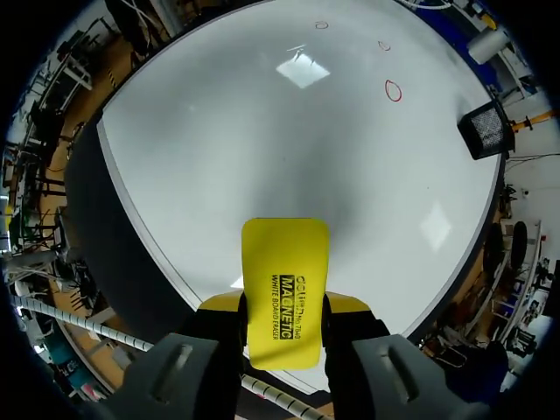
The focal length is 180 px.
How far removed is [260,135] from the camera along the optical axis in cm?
16.8

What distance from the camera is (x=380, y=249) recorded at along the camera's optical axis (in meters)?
0.172

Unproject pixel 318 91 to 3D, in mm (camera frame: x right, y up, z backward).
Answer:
(38, 137, -170)

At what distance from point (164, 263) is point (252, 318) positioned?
0.432 ft

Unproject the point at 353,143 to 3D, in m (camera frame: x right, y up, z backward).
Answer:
(0.071, 0.074, -0.171)

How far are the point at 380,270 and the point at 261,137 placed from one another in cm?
18.4

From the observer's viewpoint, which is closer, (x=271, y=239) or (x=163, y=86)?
(x=271, y=239)

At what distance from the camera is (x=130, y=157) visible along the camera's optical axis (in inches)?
6.40

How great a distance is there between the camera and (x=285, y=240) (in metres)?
0.099

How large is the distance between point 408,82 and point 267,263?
30.6 cm

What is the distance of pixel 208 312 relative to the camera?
7.9cm

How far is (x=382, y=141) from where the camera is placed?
0.566ft

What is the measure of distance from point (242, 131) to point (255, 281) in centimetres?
14.1

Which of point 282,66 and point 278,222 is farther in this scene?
point 282,66

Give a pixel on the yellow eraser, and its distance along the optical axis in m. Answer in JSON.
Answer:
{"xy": [286, 281], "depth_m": 0.096}

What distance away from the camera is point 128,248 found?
0.532 ft

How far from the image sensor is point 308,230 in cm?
9.9
